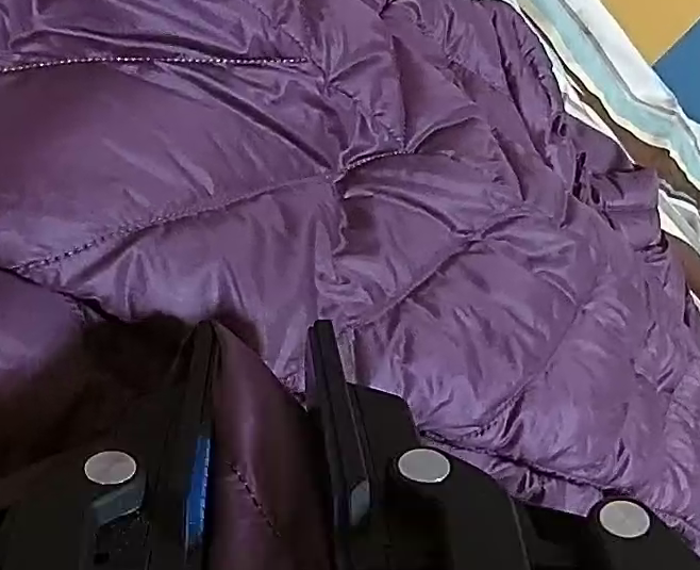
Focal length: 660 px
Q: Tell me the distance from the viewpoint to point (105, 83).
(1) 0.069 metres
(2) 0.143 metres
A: 2
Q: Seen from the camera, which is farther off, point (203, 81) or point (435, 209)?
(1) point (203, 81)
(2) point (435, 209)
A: 2
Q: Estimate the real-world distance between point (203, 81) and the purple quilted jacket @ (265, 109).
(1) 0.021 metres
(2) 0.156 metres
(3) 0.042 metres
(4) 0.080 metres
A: 1
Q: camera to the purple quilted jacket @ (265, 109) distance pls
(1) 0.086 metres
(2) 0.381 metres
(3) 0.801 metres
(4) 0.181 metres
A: 4
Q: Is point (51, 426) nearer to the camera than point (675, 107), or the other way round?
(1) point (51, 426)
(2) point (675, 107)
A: 1
